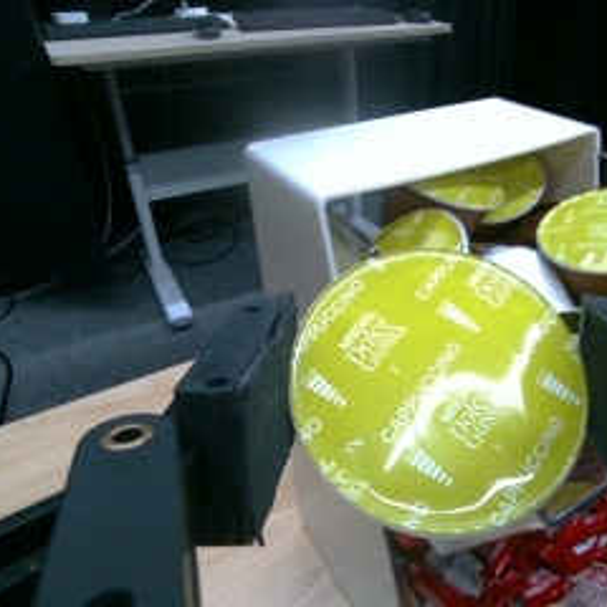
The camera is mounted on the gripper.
How wide is the yellow-lidded coffee capsule at 441,410 from the gripper's point of view? A rough figure will do. Answer: Around 2 inches across.
How far is the yellow-lidded coffee capsule at 441,410 from me, looking through this camera? A rough figure will do. Answer: Its depth is about 3 inches.
